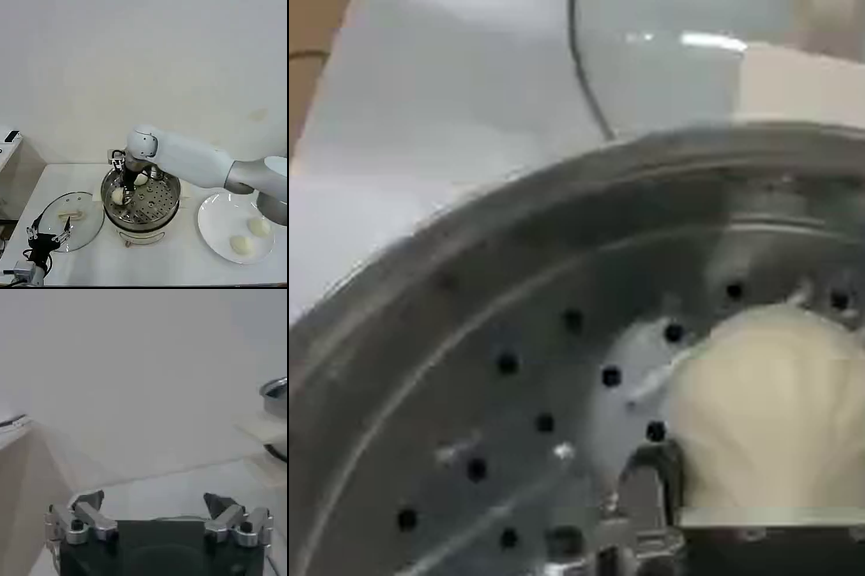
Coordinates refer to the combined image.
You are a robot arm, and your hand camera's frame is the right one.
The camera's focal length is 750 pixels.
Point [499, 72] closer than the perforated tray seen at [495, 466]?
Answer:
no
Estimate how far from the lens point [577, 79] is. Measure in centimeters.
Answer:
44.1
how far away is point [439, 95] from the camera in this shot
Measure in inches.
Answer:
17.8
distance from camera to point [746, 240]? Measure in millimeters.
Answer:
243
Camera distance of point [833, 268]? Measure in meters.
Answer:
0.240
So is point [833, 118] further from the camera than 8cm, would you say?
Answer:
yes
